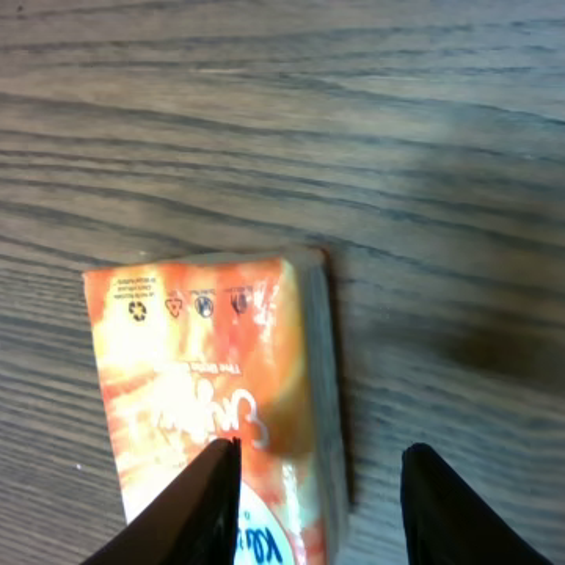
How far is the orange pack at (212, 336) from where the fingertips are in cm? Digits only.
3.4

